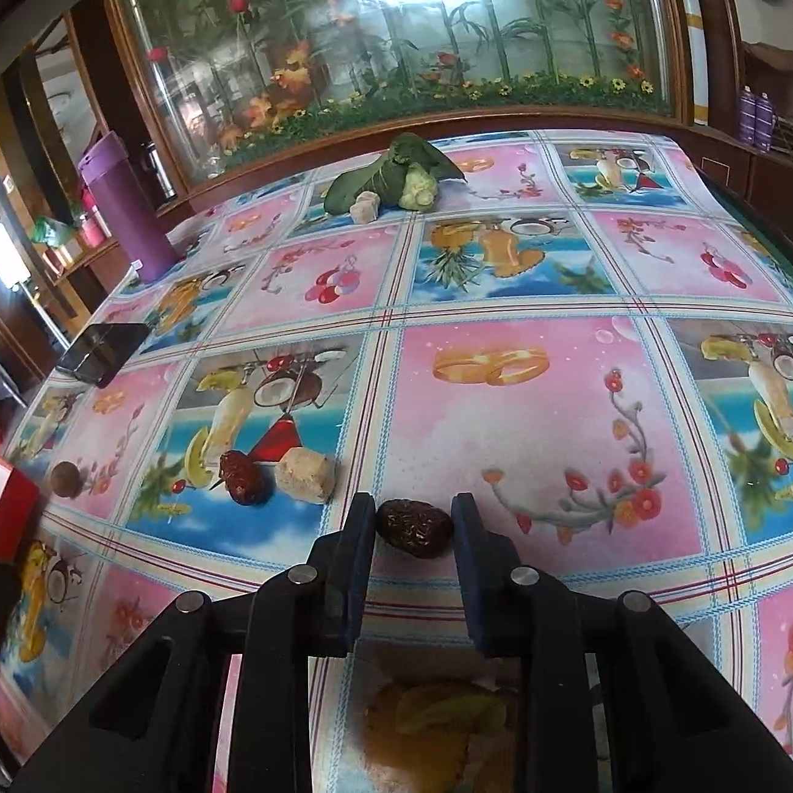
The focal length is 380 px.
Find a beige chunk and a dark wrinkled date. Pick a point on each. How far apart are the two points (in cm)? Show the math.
Beige chunk: at (307, 476), depth ≈ 13.4 cm
Dark wrinkled date: at (415, 529), depth ≈ 11.7 cm
Difference across the image ≈ 4.2 cm
Depth difference = 13.4 − 11.7 = 1.7 cm
Distance = √(difference across the image² + depth difference²) = √(4.2² + 1.7²) = 4.5 cm
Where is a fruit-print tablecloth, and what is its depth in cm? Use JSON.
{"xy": [534, 415], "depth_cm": 14.9}
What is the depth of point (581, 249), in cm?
22.3
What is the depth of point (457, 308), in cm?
20.2
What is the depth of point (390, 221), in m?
0.31
